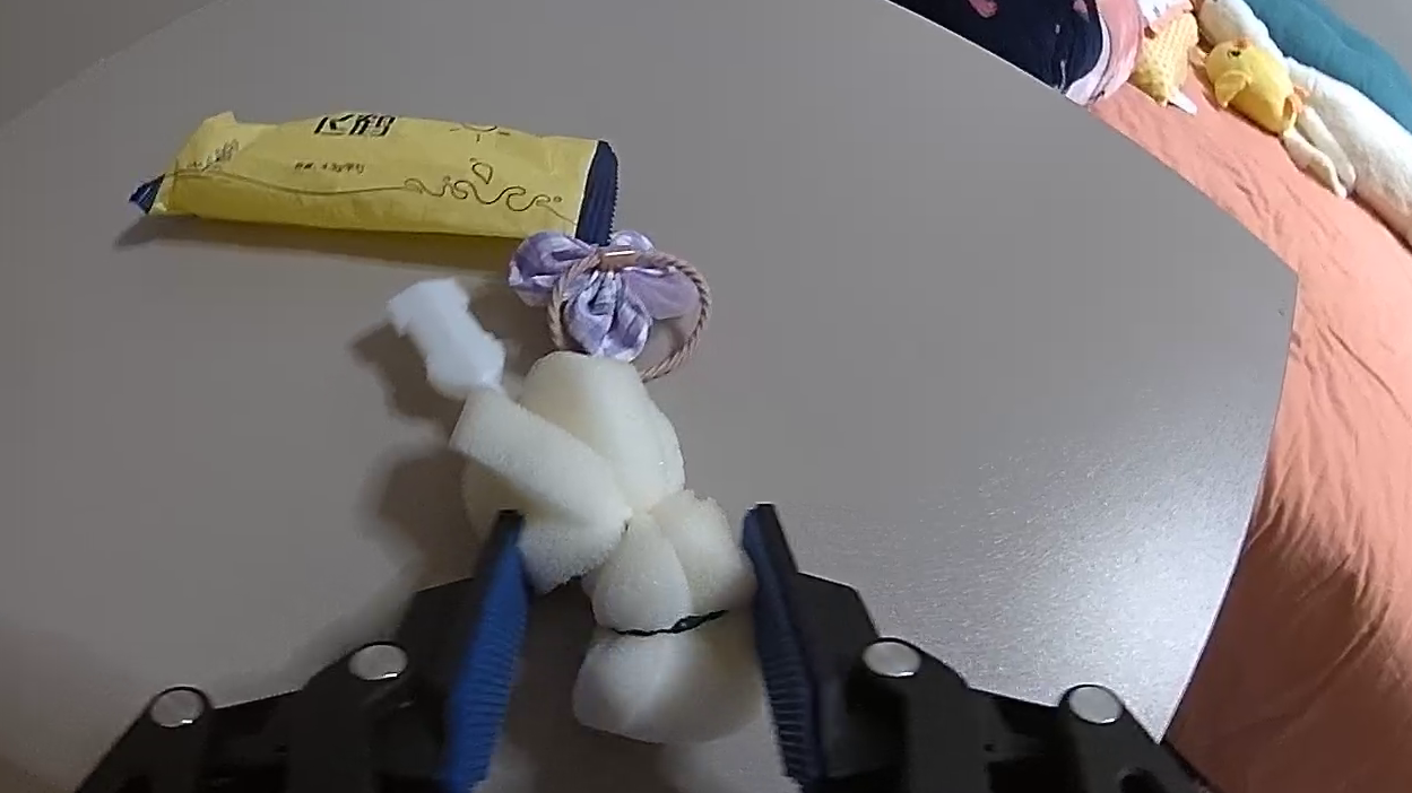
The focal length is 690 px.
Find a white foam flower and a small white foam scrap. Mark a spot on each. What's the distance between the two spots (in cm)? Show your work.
White foam flower: pixel (614, 489), depth ≈ 11.2 cm
Small white foam scrap: pixel (442, 333), depth ≈ 14.9 cm
Difference across the image ≈ 4.8 cm
Depth difference = 14.9 - 11.2 = 3.7 cm
Total distance = √(difference across the image² + depth difference²) = √(4.8² + 3.7²) = 6.1 cm
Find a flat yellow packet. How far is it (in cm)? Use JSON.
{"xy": [387, 168], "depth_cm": 17.0}
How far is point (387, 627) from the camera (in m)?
0.119
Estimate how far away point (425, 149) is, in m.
0.174
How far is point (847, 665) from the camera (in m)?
0.076
